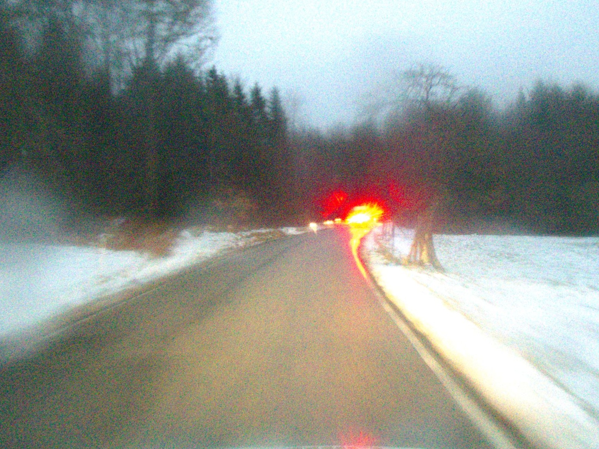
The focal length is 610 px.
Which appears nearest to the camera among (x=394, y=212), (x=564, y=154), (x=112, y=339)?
(x=112, y=339)

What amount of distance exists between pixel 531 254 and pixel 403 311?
73.2 feet

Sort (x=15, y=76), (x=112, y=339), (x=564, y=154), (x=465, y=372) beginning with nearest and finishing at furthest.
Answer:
(x=465, y=372), (x=112, y=339), (x=15, y=76), (x=564, y=154)

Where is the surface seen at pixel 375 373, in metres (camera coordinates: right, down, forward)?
(0.78, 1.47, 6.30)

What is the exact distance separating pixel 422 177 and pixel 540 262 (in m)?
6.92

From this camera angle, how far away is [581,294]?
50.8ft

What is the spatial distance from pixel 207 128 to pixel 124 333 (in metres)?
63.4

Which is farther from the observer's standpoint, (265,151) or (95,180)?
(265,151)

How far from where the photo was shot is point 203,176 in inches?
2751

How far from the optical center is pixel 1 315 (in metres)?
13.0

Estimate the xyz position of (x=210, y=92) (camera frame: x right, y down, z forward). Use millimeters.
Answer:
(-10997, -15716, 75996)

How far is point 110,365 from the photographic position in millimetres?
6763

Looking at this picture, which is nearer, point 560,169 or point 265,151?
point 560,169

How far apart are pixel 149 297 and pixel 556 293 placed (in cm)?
1034

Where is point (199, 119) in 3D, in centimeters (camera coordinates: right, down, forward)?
(-1134, -1137, 6928)

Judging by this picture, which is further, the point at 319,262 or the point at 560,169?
the point at 560,169

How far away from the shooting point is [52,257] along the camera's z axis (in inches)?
1093

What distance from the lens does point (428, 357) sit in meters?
7.03

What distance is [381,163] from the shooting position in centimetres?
2533

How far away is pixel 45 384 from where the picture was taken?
625 cm

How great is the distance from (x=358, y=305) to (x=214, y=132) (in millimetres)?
61143

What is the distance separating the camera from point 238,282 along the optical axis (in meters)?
15.0

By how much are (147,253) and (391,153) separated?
12.3m
